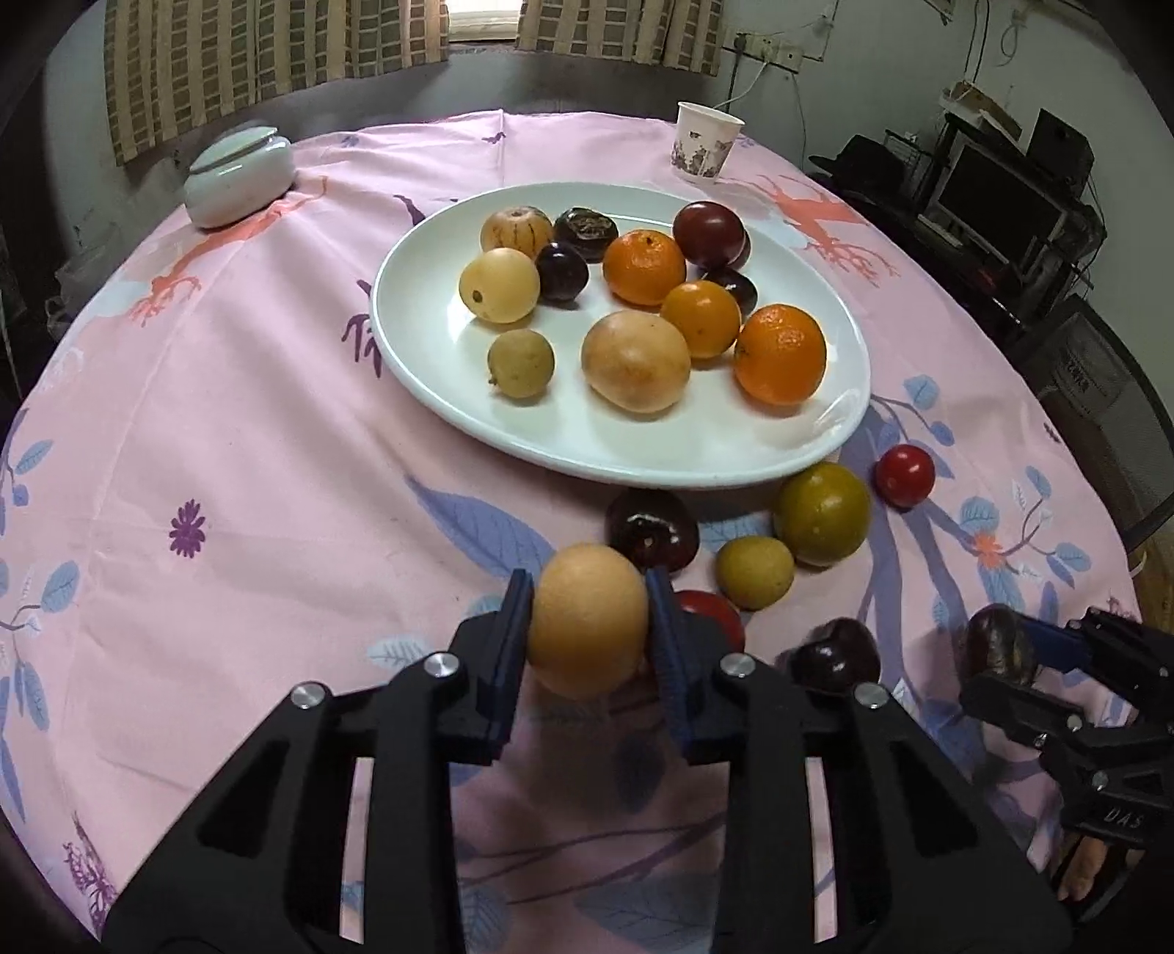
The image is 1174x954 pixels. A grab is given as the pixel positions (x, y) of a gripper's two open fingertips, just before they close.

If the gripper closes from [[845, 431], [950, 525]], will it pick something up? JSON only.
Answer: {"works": false, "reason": "blocked"}

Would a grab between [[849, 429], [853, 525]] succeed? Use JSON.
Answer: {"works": false, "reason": "misses"}

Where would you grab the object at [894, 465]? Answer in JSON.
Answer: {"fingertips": [[892, 440], [905, 534]]}

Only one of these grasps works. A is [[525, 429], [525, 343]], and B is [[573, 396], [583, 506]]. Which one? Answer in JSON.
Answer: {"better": "A", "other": "misses"}

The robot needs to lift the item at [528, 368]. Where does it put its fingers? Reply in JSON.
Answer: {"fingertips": [[475, 357], [545, 424]]}

